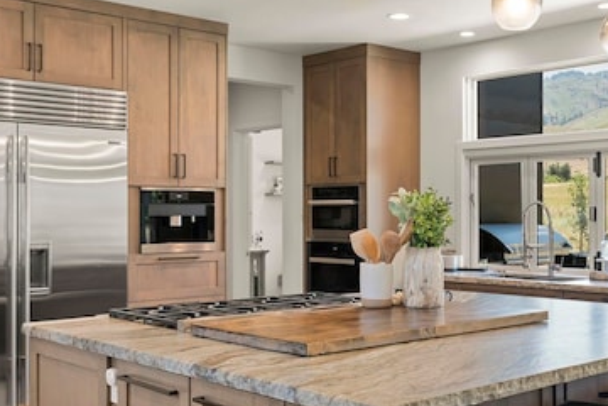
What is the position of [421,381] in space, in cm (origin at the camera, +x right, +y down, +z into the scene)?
(28, 43, 196)

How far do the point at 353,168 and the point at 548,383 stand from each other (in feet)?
15.0

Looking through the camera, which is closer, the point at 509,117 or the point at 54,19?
the point at 54,19

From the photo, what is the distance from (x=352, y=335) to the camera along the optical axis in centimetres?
241

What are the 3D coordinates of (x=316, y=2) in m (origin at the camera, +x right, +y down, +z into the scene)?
(0.08, -1.26, 5.26)

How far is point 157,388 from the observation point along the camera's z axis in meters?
2.40

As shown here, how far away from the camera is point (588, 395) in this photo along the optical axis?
292 centimetres

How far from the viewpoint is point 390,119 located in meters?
6.66

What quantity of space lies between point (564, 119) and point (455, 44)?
3.62 feet

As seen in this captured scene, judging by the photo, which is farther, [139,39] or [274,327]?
[139,39]

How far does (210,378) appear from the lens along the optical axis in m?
2.16

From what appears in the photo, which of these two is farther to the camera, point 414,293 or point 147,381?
point 414,293

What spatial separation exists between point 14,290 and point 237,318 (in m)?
2.46

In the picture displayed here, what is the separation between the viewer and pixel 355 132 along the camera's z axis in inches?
259

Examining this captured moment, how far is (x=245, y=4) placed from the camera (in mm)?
5355

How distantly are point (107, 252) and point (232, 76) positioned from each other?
6.74 feet

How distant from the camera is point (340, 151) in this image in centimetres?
671

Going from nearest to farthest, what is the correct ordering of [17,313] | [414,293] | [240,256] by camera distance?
1. [414,293]
2. [17,313]
3. [240,256]

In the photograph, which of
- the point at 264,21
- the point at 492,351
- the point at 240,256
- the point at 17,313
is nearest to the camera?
the point at 492,351

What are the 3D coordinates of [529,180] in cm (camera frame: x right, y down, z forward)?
(170, -17, 620)

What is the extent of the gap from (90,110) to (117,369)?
115 inches

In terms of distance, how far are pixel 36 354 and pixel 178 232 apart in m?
2.71

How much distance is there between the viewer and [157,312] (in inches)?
124
